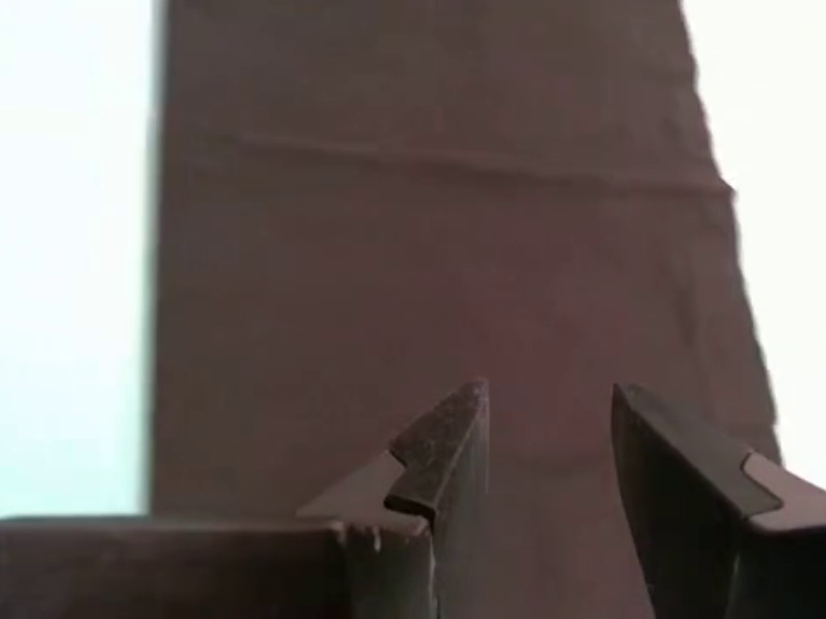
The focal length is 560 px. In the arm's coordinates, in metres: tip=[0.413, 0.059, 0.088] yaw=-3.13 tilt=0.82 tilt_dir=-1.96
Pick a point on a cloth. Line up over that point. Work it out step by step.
Cloth: pixel (448, 221)
Spot straight below the gripper: (436, 449)
Offset right in the image ≈ 0.001 m
Offset up in the image ≈ 0.078 m
Image right, in the arm's axes = (cos(yaw), sin(yaw)) = (cos(-3.13), sin(-3.13)) = (-1.000, -0.012)
Image up, in the arm's axes = (-sin(yaw), cos(yaw)) = (0.012, -1.000)
Move = offset right × image right + offset up × image up = 0.001 × (-1.000, -0.012) + 0.078 × (0.012, -1.000) = (0.000, -0.078) m
Target = tip + move = (0.413, 0.059) + (0.000, -0.078) = (0.413, -0.019) m
Distance to move = √(0.000² + (-0.078)²) = 0.078 m
Already lined up (within 0.02 m)? 0.078 ≥ 0.02, so no
